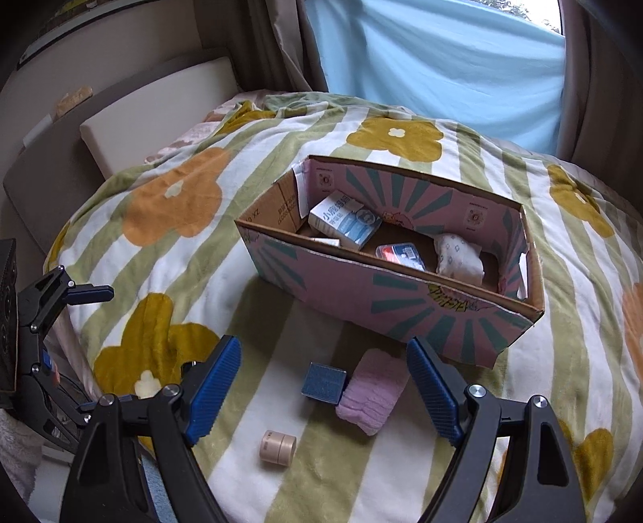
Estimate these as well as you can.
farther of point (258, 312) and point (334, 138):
point (334, 138)
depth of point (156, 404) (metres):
0.062
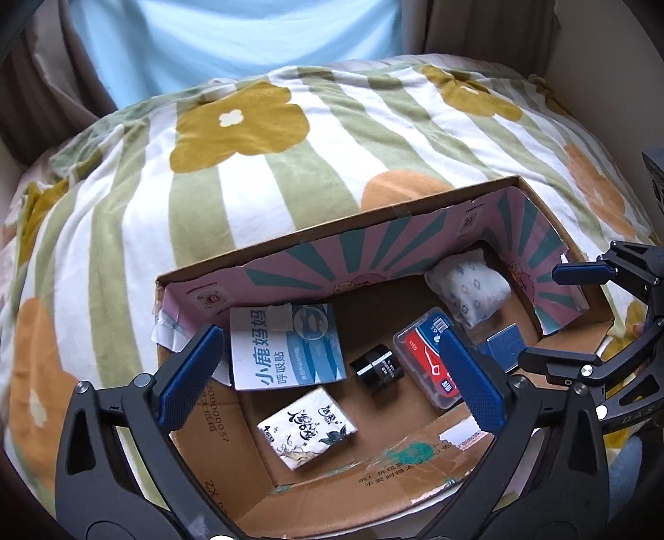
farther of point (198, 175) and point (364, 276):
point (198, 175)
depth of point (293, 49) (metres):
0.664
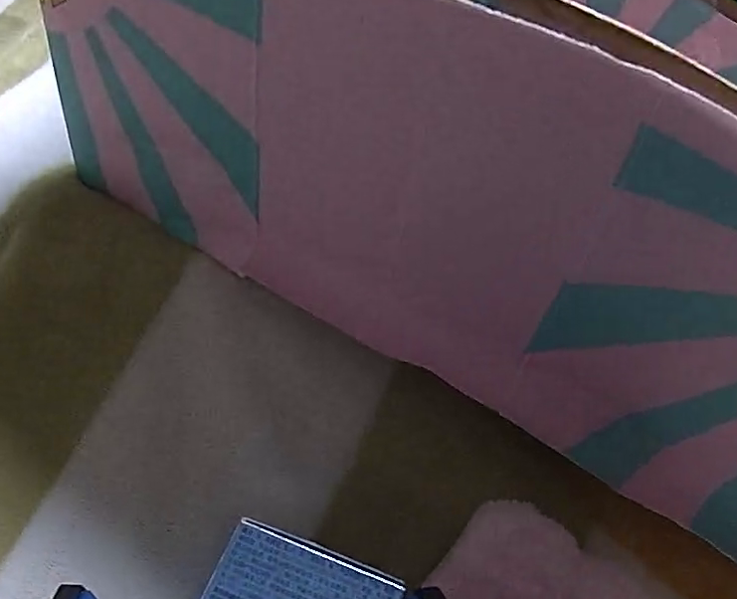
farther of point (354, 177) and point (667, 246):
point (354, 177)
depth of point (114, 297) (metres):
0.171
